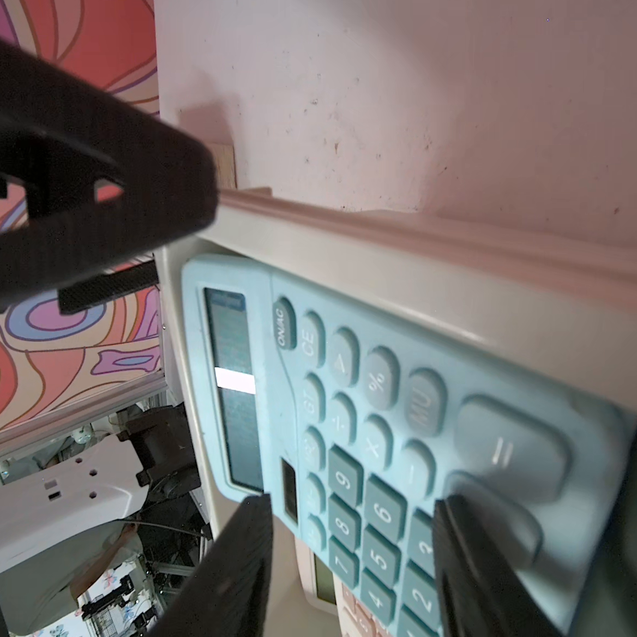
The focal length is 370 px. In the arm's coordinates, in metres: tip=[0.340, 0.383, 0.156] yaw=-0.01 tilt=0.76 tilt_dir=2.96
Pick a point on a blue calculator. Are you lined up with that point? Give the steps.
Blue calculator: pixel (364, 391)
Going straight down, the gripper lands at: (399, 483)
Error right in the picture ~ -0.012 m
Error up in the picture ~ 0.024 m
Picture right, in the arm's axes = (cos(yaw), sin(yaw)) = (cos(-0.01), sin(-0.01)) = (1.000, -0.010)
Picture up, in the arm's axes = (-sin(yaw), cos(yaw)) = (0.010, 1.000)
Move = error right * picture right + error up * picture up = -0.012 * (1.000, -0.010) + 0.024 * (0.010, 1.000) = (-0.012, 0.024) m
Target = tip + move = (0.340, 0.383) + (-0.012, 0.024) = (0.328, 0.407) m
Length of the move = sqrt((-0.012)**2 + 0.024**2) = 0.027 m
Lined up (within 0.02 m)? 0.027 >= 0.02, so no
